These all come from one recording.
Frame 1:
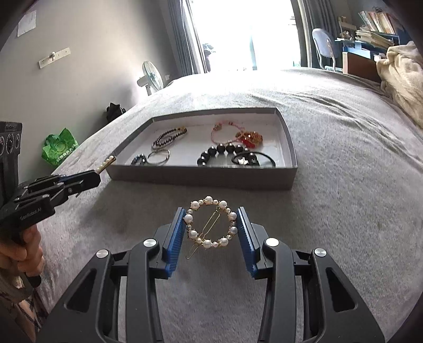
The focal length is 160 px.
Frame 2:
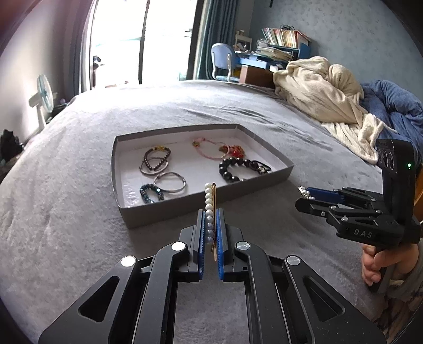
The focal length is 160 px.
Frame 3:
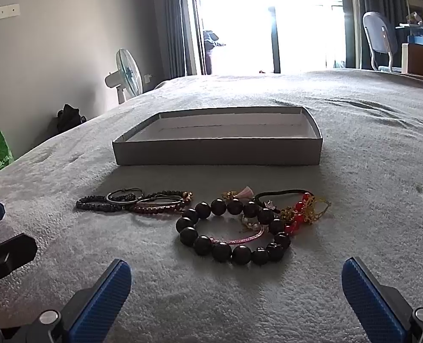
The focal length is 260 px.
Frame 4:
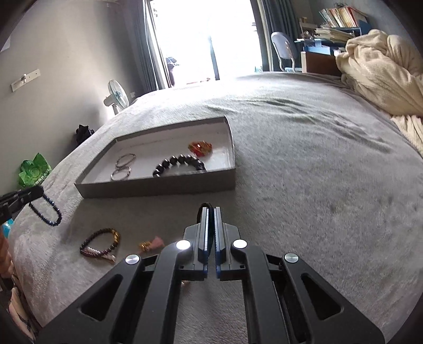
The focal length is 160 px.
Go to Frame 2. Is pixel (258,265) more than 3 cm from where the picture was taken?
Yes.
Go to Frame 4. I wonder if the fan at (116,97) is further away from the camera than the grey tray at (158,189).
Yes.
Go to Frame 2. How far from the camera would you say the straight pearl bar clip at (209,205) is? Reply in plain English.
The camera is 13 cm from the straight pearl bar clip at (209,205).
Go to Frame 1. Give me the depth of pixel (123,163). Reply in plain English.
Roughly 29 cm from the viewpoint.
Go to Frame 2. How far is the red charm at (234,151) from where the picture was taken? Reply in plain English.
About 33 cm from the camera.
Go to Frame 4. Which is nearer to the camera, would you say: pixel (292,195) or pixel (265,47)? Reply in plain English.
It's pixel (292,195).
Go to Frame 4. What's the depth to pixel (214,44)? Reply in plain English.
About 202 cm.
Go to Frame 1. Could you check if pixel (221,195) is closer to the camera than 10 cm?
No.
